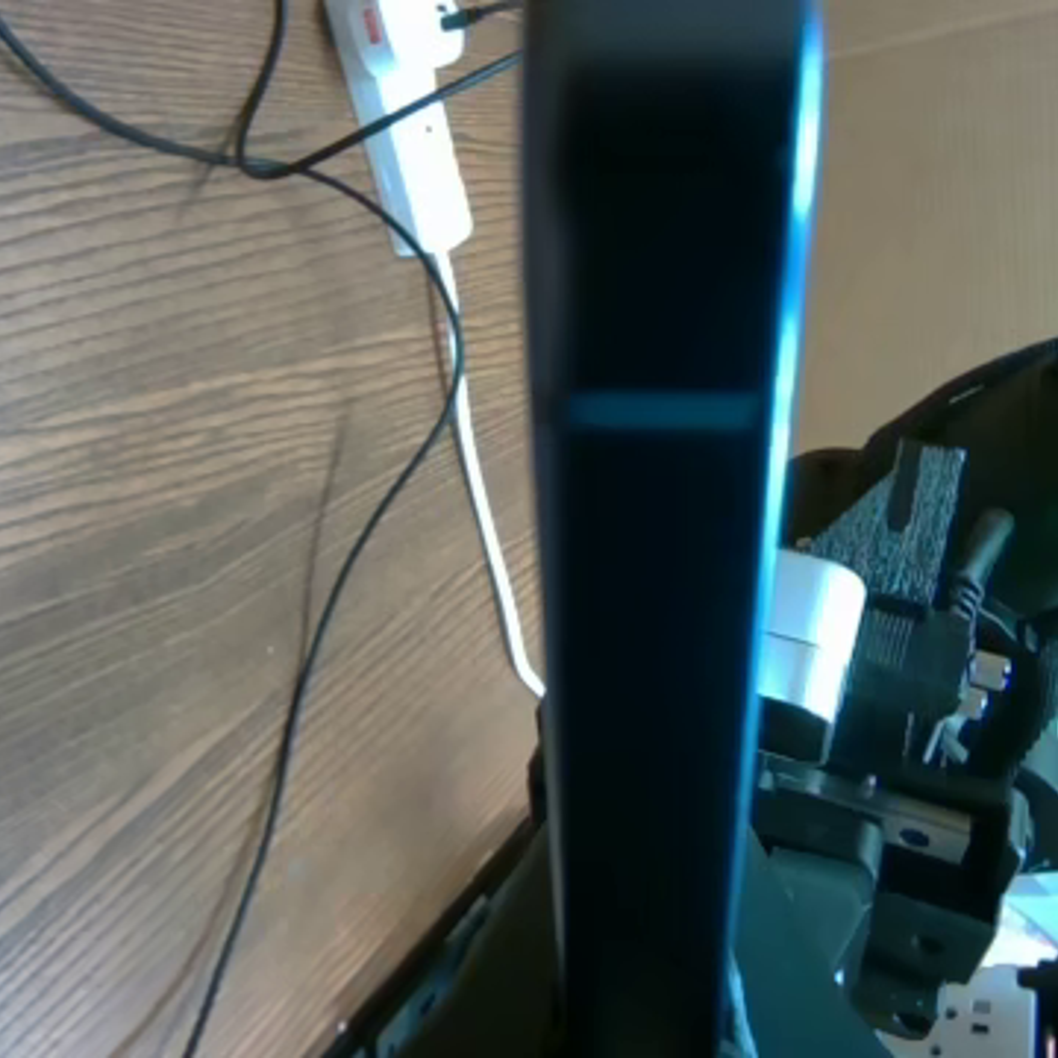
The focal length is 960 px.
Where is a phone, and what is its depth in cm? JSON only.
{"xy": [662, 442], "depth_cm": 4.5}
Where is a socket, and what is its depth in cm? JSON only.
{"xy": [398, 60], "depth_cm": 52.6}
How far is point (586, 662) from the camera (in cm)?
5.1
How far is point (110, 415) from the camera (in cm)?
42.0
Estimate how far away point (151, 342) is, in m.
0.44
